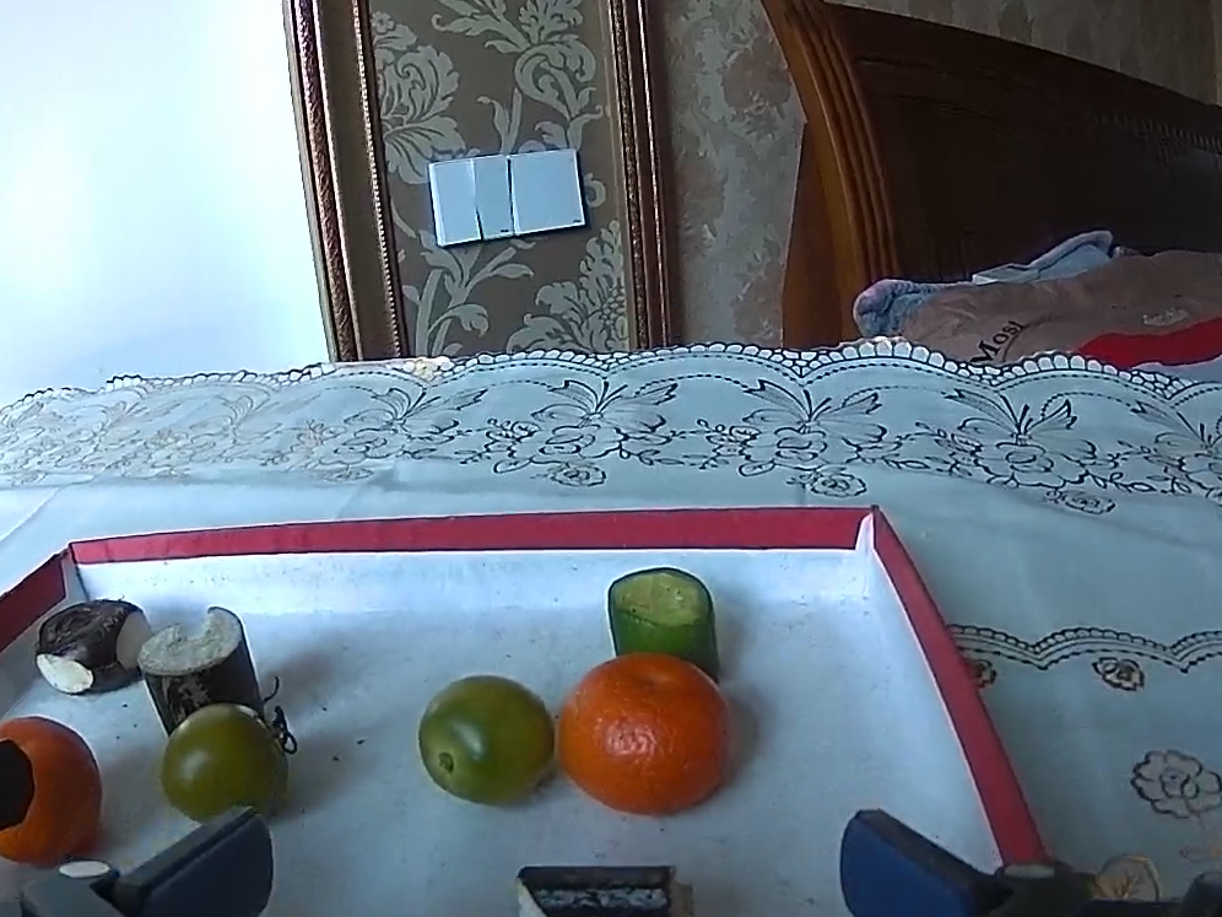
> Check this for me: is the green citrus narrower than 14 mm?
Nope
> Tell me the move, in the camera's own directions (left/right, up/down, forward/back), that brings the green citrus seen at column 486, row 739 to where the red-rimmed tray seen at column 461, row 530 is. Measure in millimetres.
15 mm left, 57 mm up and 96 mm forward
